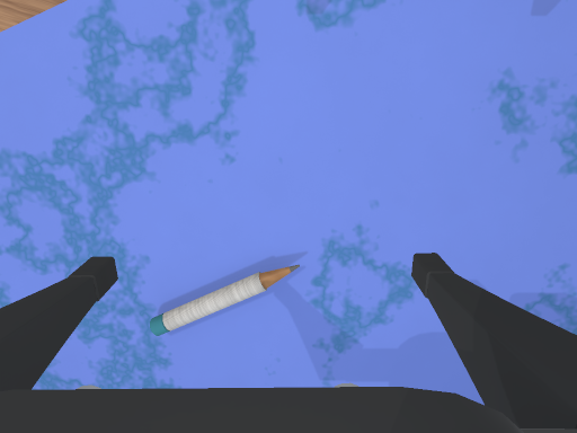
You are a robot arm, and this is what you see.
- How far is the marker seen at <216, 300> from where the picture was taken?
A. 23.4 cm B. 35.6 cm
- A
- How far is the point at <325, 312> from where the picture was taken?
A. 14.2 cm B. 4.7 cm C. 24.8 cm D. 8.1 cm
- C
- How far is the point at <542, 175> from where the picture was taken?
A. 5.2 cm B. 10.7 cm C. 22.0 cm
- C
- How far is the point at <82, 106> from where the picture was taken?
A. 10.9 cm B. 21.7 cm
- B
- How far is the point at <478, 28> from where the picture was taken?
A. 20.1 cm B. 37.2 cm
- A
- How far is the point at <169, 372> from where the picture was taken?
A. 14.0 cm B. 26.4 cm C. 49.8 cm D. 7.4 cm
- B
